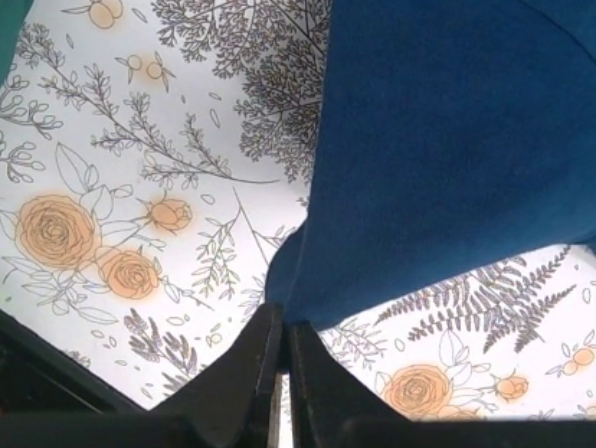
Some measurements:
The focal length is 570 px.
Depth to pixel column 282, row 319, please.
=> 13.3cm
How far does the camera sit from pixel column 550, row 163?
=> 26.2cm
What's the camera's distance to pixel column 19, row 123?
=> 25.4cm
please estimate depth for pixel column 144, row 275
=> 28.5cm
